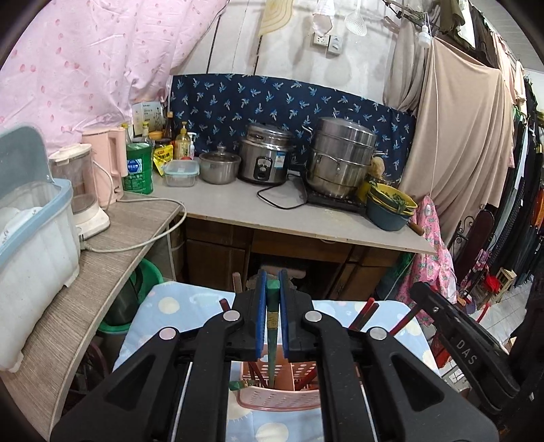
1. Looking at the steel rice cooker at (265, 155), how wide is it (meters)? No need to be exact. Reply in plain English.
Width-wise, the steel rice cooker at (265, 155) comes in at 0.23 meters.
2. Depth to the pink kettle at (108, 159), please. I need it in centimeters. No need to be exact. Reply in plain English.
The pink kettle at (108, 159) sits 46 centimeters from the camera.
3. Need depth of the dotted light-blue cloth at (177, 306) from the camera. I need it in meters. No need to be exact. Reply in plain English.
Seen from the camera, the dotted light-blue cloth at (177, 306) lies at a depth of 0.38 meters.
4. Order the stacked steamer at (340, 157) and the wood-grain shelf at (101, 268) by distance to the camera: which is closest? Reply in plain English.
In the comparison between the stacked steamer at (340, 157) and the wood-grain shelf at (101, 268), the closer to the camera is the wood-grain shelf.
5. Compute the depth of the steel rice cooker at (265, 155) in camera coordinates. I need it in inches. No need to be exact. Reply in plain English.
The z-distance from the camera to the steel rice cooker at (265, 155) is 34 inches.
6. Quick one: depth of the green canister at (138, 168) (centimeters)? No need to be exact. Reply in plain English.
Looking through the camera, the green canister at (138, 168) is about 60 centimeters away.
